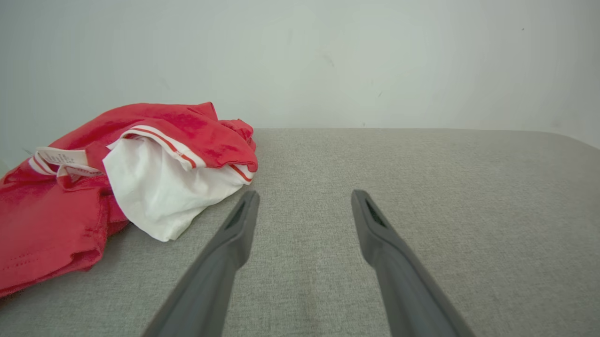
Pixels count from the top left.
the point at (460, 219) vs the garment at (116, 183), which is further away Between the point at (460, 219) and the garment at (116, 183), the greater distance from the camera belongs to the point at (460, 219).
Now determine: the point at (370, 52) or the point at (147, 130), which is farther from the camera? From the camera's viewpoint, the farther of the point at (370, 52) and the point at (147, 130) is the point at (370, 52).
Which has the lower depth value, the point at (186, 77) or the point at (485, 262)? In the comparison between the point at (186, 77) and the point at (485, 262), the closer to the camera is the point at (485, 262).
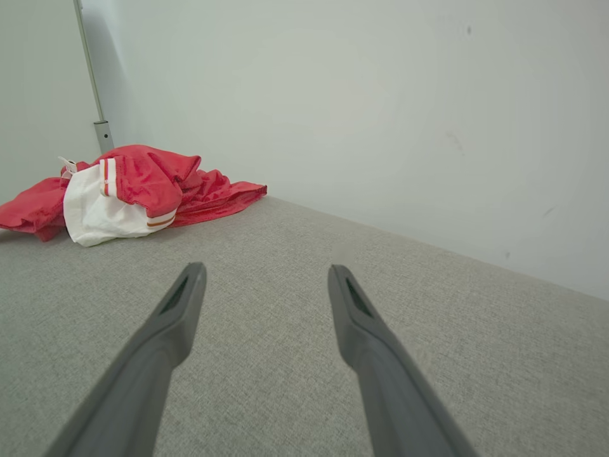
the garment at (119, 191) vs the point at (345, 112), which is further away Between the garment at (119, 191) and the point at (345, 112), the greater distance from the camera belongs to the point at (345, 112).
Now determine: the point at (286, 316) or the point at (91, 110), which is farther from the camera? From the camera's viewpoint, the farther of the point at (286, 316) and the point at (91, 110) is the point at (91, 110).
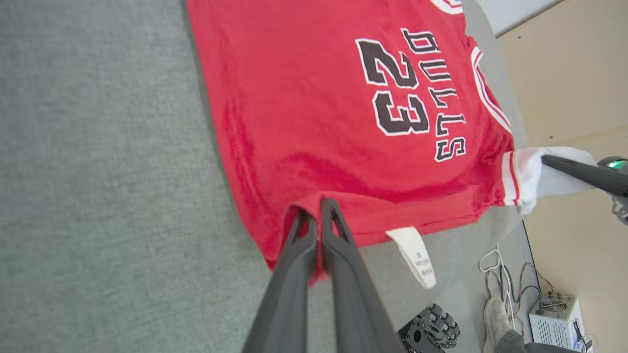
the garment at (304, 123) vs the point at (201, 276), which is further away Between the garment at (304, 123) and the point at (201, 276), the greater distance from the camera belongs to the garment at (304, 123).
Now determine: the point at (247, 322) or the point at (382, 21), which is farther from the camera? From the camera's viewpoint, the farther of the point at (247, 322) and the point at (382, 21) is the point at (382, 21).
